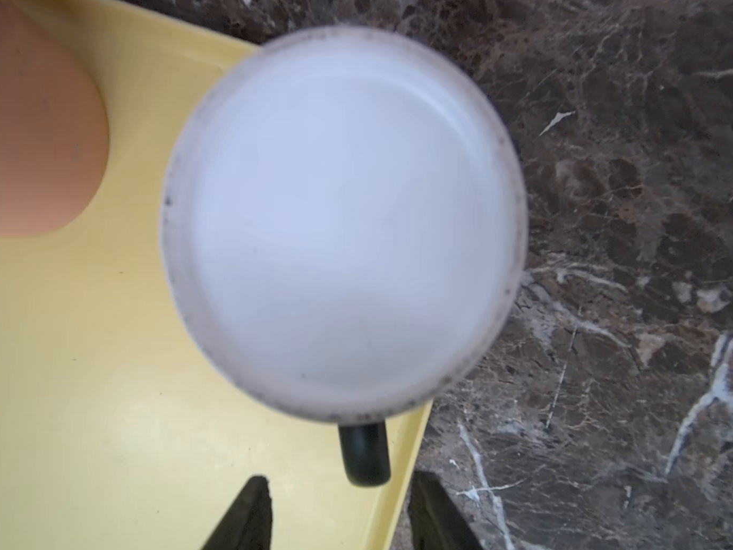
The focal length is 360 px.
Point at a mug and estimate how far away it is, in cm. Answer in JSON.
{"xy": [343, 203], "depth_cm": 6.5}
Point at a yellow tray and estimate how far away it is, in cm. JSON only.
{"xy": [50, 448], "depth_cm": 17.4}
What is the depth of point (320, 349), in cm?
6.8
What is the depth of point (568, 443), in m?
0.176
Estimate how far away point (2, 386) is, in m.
0.171
